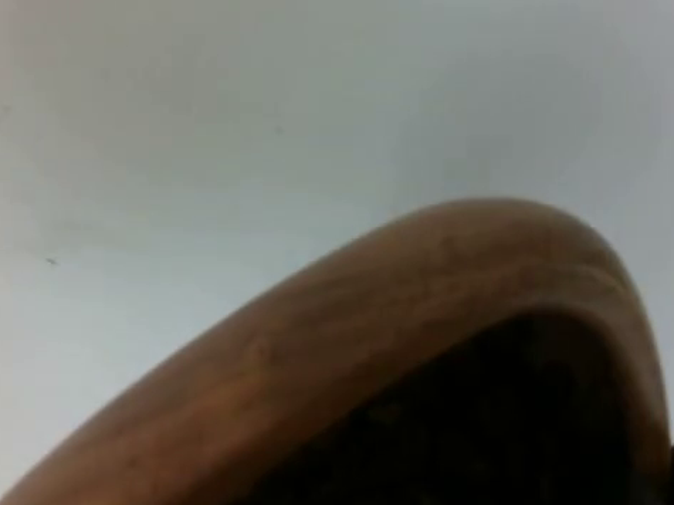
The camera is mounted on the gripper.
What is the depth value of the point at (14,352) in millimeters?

198 mm.

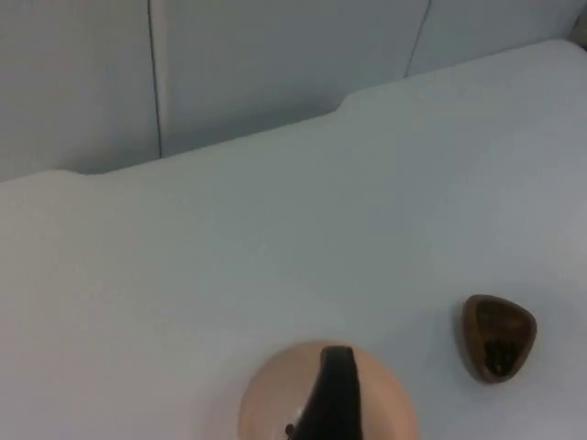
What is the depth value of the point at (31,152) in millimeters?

631 mm.

